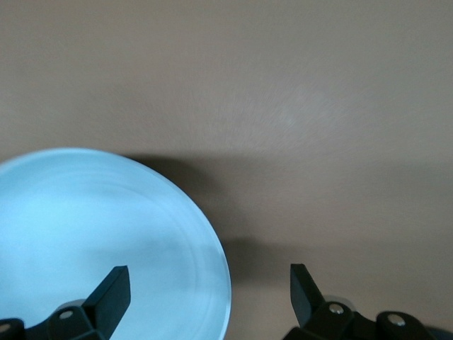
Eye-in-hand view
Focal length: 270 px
**Question:** To get the tool pointing straight at the blue plate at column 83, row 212, which way do I go and by how much?
**Answer:** 9.6 centimetres left and 2.4 centimetres up

**Question:** How far forward must the end effector still travel before its fingertips draw level with the blue plate?
**Answer:** ~4.2 centimetres

